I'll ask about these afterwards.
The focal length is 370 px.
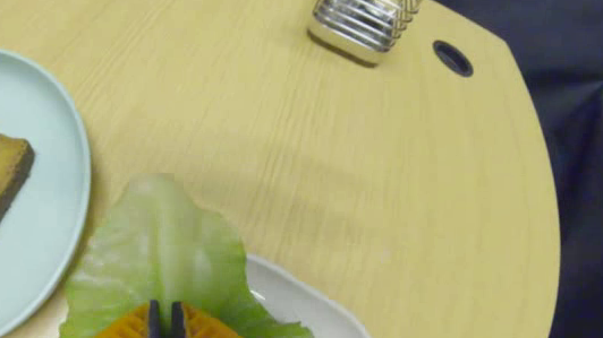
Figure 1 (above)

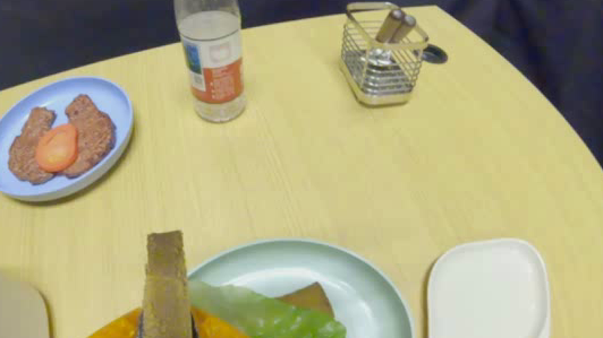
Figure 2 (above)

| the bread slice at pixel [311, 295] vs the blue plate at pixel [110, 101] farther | The blue plate |
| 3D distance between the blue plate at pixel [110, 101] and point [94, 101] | 26 mm |
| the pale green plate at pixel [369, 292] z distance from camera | 287 mm |
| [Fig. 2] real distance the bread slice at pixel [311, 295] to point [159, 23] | 591 mm |
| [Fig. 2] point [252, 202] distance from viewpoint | 345 mm |
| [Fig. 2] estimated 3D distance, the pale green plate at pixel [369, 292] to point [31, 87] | 565 mm |
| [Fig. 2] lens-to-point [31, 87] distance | 440 mm |
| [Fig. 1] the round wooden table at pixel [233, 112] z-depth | 233 mm |
